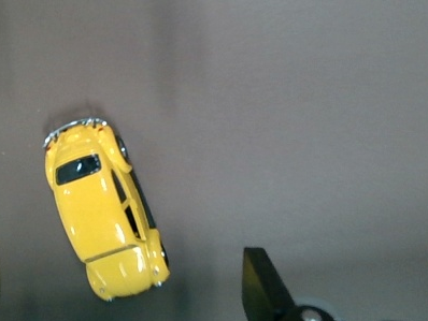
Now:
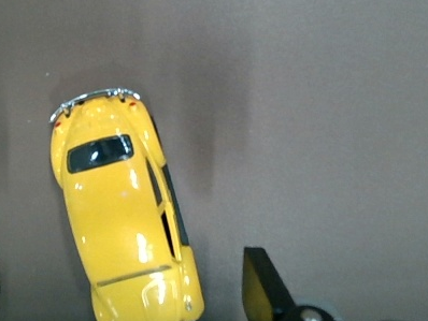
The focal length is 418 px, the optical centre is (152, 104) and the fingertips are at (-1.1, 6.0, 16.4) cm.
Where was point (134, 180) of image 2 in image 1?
[104, 186]
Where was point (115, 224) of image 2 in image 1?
[93, 218]
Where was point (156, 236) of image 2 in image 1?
[122, 224]
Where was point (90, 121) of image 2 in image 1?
[71, 145]
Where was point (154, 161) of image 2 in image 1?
[118, 170]
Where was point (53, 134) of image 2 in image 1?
[46, 156]
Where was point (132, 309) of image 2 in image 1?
[114, 278]
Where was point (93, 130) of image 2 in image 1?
[72, 152]
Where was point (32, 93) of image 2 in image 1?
[30, 126]
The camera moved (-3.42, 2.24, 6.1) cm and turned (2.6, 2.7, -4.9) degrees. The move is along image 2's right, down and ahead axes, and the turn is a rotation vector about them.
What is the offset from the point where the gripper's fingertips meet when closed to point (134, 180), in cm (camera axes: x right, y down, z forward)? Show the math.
In image 1: (104, 186)
Lens distortion: small
With the camera's turn undone = (104, 186) rotated by (-2.6, -2.7, 4.9) degrees = (76, 201)
Disparity in x = 76 − 134 = -58 px
Pixels from centre = 76 − 152 = -76 px
Depth = (focal length × move right − pixels from centre × move ahead) / disparity = (418 × (-3.42) − (-76) × 6.1) / (-58) = (-1429.56 − (-463.6)) / (-58) = -965.96 / (-58) = 16.7 cm
Right of the camera = (x − centre x) × depth / focal length = (134 − 152) × 16.7 / 418 = -0.7 cm
Down from the camera = (y − centre y) × depth / focal length = (180 − 104) × 16.7 / 418 = 3.0 cm
Offset = (right, down, depth) − fingertips = (-0.7, 3.0, 16.7) − (-1.1, 6.0, 16.4) = (0.4, -3.0, 0.3) cm
Between the fingers? no
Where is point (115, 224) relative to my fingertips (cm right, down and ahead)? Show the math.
In image 1: (93, 218)
Lens distortion: small
With the camera's turn undone = (93, 218) rotated by (-2.6, -2.7, 4.9) degrees = (61, 233)
Disparity in x = 61 − 115 = -54 px
Pixels from centre = 61 − 152 = -91 px
Depth = (focal length × move right − pixels from centre × move ahead) / disparity = (418 × (-3.42) − (-91) × 6.1) / (-54) = (-1429.56 − (-555.1)) / (-54) = -874.46 / (-54) = 16.2 cm
Right of the camera = (x − centre x) × depth / focal length = (115 − 152) × 16.2 / 418 = -1.4 cm
Down from the camera = (y − centre y) × depth / focal length = (224 − 104) × 16.2 / 418 = 4.7 cm
Offset = (right, down, depth) − fingertips = (-1.4, 4.7, 16.2) − (-1.1, 6.0, 16.4) = (-0.3, -1.3, -0.2) cm
Between the fingers? maybe
